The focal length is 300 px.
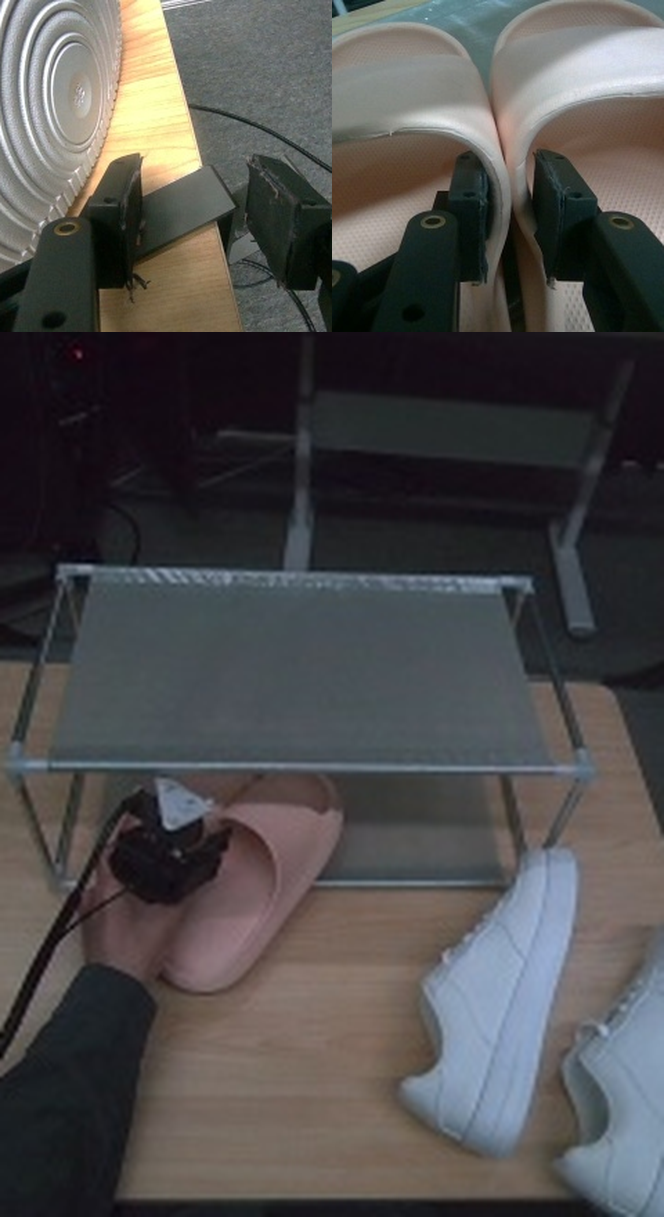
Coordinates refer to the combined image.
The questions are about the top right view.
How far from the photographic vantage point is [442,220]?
2.82 inches

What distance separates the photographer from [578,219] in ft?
0.25

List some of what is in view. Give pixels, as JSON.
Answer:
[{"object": "pink slippers", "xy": [493, 137]}]

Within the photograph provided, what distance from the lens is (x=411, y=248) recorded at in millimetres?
62

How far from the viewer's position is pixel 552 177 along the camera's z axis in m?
0.09

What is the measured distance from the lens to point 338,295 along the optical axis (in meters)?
0.05

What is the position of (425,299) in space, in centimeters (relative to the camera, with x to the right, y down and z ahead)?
(-1.2, 2.3, 5.0)

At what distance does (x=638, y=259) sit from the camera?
0.200 feet

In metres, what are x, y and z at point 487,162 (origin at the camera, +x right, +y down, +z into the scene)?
(-0.003, -0.001, 0.091)

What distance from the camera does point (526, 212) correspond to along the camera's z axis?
100 millimetres

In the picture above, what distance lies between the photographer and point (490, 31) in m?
0.26

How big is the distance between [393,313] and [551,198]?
0.163ft

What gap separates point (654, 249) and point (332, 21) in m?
0.33

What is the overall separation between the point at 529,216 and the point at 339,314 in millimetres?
63
